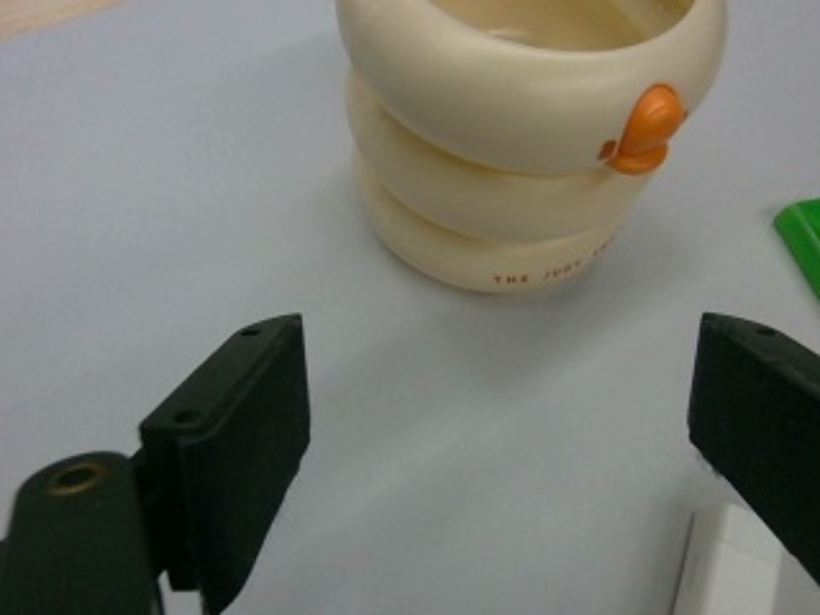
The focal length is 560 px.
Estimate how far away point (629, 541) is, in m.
0.171
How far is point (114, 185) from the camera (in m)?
0.209
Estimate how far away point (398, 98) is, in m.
0.134
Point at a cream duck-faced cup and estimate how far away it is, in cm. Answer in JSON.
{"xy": [521, 98], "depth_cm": 12.2}
